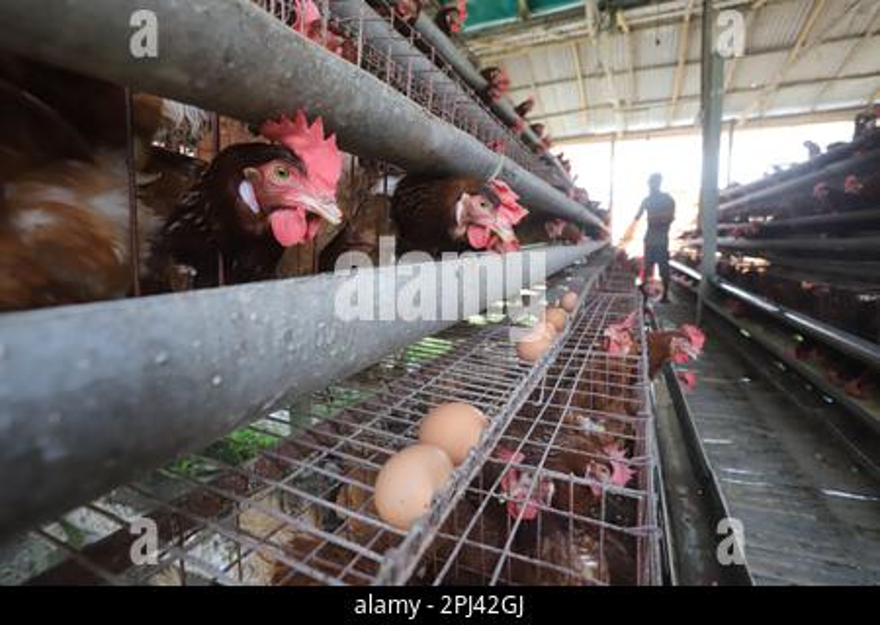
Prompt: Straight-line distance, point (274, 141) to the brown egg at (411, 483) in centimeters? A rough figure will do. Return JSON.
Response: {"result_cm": 24}

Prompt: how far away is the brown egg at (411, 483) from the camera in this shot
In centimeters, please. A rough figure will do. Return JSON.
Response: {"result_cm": 31}

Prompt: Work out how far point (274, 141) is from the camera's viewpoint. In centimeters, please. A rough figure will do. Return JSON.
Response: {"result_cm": 36}

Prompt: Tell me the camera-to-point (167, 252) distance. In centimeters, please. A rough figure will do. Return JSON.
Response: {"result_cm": 36}

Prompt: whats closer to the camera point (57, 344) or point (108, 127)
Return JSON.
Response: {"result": "point (57, 344)"}

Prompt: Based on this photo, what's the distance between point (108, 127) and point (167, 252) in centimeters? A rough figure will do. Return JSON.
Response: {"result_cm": 9}

